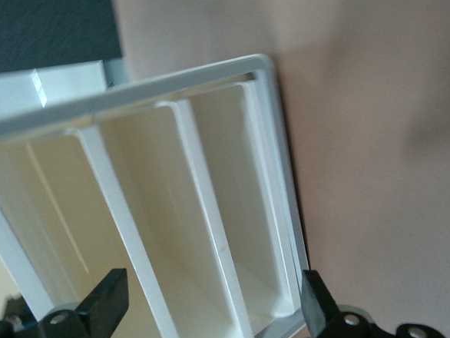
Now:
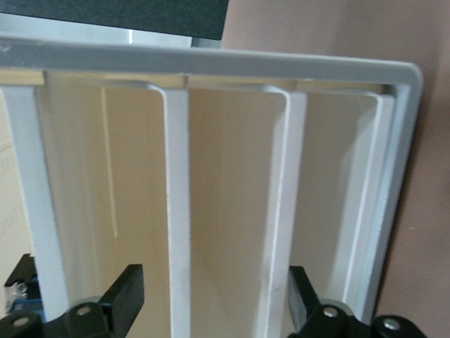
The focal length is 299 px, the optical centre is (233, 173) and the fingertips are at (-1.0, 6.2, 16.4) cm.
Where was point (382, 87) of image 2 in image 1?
[245, 76]
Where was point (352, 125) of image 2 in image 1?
[237, 108]
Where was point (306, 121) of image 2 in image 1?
[197, 118]
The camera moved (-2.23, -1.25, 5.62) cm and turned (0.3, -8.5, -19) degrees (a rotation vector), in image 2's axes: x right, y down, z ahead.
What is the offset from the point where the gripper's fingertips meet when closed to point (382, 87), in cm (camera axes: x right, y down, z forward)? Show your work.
In image 1: (245, 76)
Lens distortion: small
Without the rotation = (245, 76) rotated by (-0.3, 8.5, 19) degrees = (321, 92)
Shift in x = 321 - 382 = -61 px
Pixels from centre = 321 - 233 = 88 px
Depth = (focal length · move right - pixels from centre · move ahead) / shift = (299 · (-2.23) - 88 · 5.62) / (-61) = (-666.77 - 494.56) / (-61) = -1161.33 / (-61) = 19.0 cm
Right of the camera = (x - centre x) · depth / focal length = (382 - 233) · 19.0 / 299 = 9.5 cm
Down from the camera = (y - centre y) · depth / focal length = (87 - 173) · 19.0 / 299 = -5.5 cm
Offset = (right, down, depth) - fingertips = (9.5, -5.5, 19.0) - (-1.0, 6.2, 16.4) = (10.5, -11.7, 2.6) cm
Between the fingers? no
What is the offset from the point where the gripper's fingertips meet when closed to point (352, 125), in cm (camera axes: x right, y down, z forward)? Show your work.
In image 1: (237, 108)
Lens distortion: small
Without the rotation = (237, 108) rotated by (-0.3, 8.5, 19) degrees = (302, 121)
Shift in x = 302 - 352 = -50 px
Pixels from centre = 302 - 233 = 69 px
Depth = (focal length · move right - pixels from centre · move ahead) / shift = (299 · (-2.23) - 69 · 5.62) / (-50) = (-666.77 - 387.78) / (-50) = -1054.55 / (-50) = 21.1 cm
Right of the camera = (x - centre x) · depth / focal length = (352 - 233) · 21.1 / 299 = 8.4 cm
Down from the camera = (y - centre y) · depth / focal length = (125 - 173) · 21.1 / 299 = -3.4 cm
Offset = (right, down, depth) - fingertips = (8.4, -3.4, 21.1) - (-1.0, 6.2, 16.4) = (9.4, -9.6, 4.7) cm
Between the fingers? no
